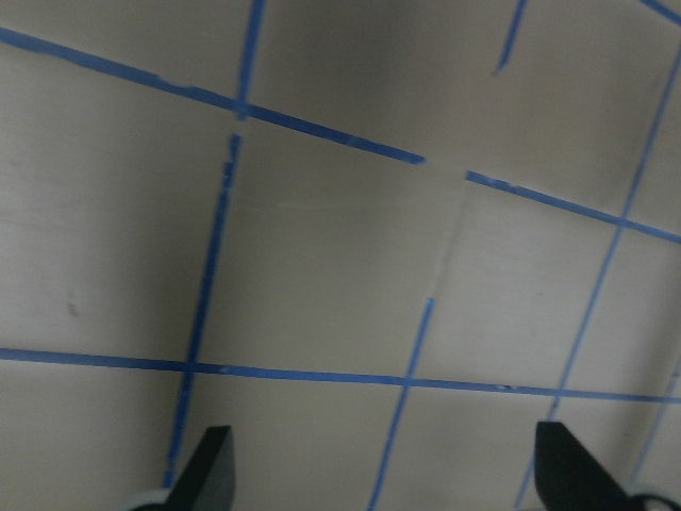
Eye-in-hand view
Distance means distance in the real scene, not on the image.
est. distance point (558, 294) to point (482, 89)	277 millimeters
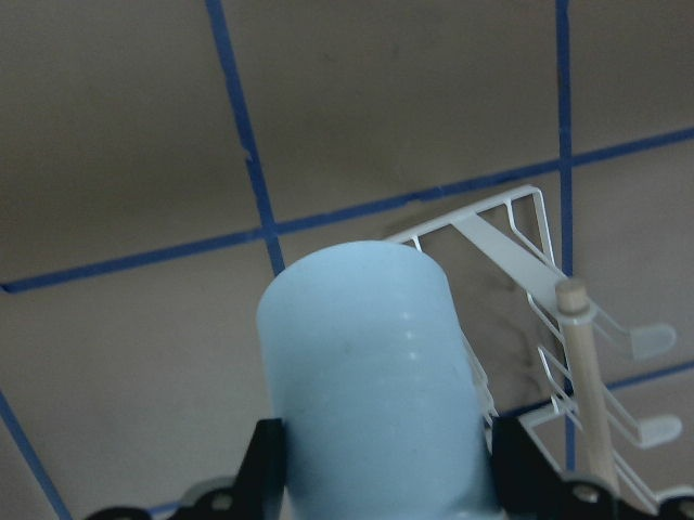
est. distance point (138, 93) to point (322, 57)	126 millimeters
